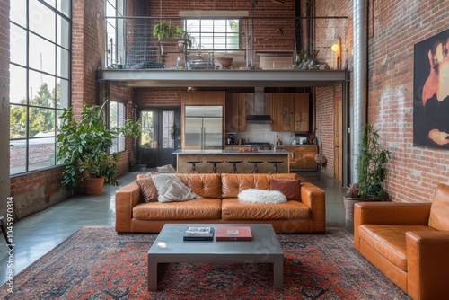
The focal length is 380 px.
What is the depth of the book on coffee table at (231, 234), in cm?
352.0
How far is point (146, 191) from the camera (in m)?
5.05
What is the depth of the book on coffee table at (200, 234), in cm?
348.4
